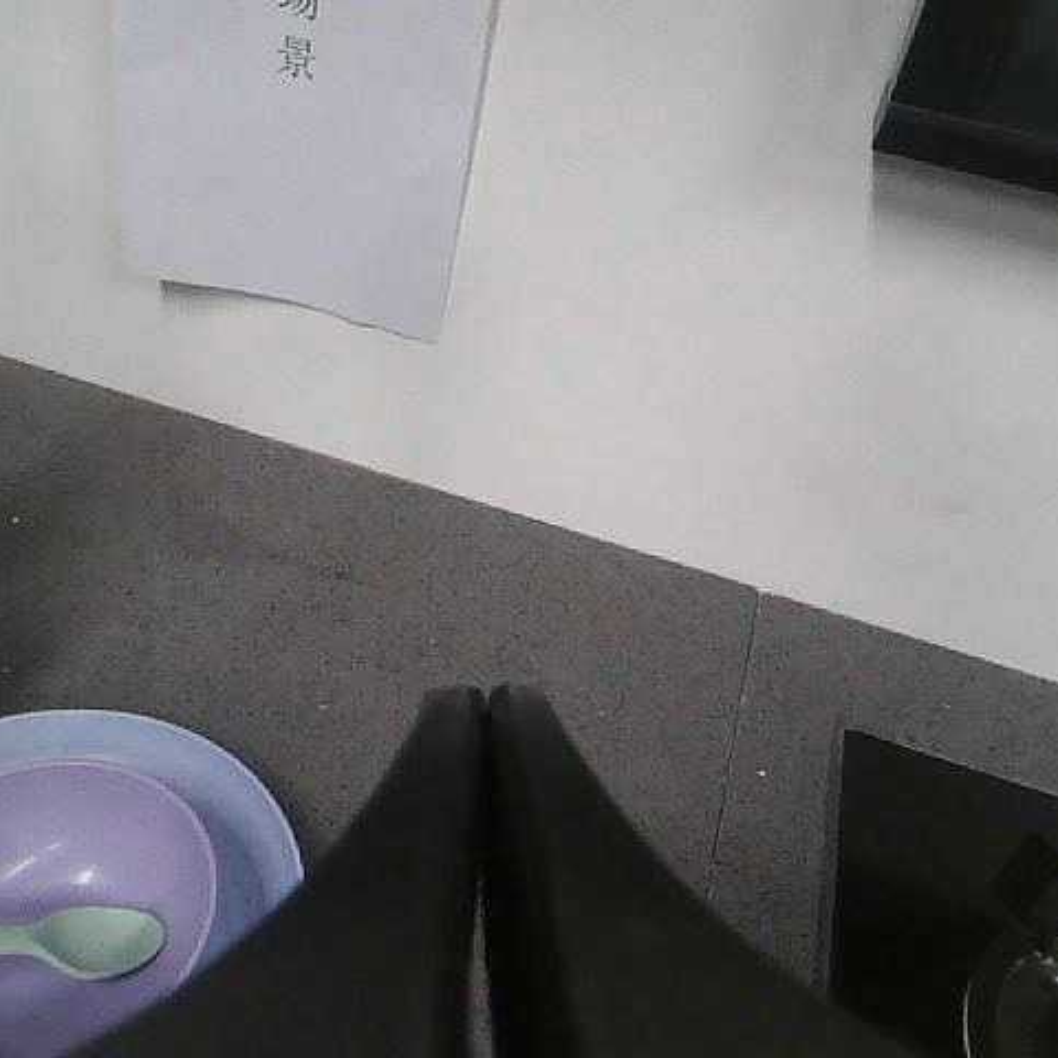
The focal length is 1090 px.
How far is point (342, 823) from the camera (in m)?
0.543
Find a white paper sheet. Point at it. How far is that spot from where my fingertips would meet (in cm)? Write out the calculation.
Where the fingertips would meet: pixel (492, 768), depth ≈ 12.0 cm
White paper sheet: pixel (307, 153), depth ≈ 64.6 cm
Ahead = object depth - fingertip depth = 64.6 - 12.0 = 52.6 cm
Right of the fingertips ≈ -10.8 cm
Down from the fingertips ≈ -23.2 cm
Distance = √(ahead² + right² + down²) = √(52.6² + (-10.8)² + (-23.2)²) = 58.5 cm
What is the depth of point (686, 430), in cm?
68.2
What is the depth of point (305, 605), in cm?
66.1
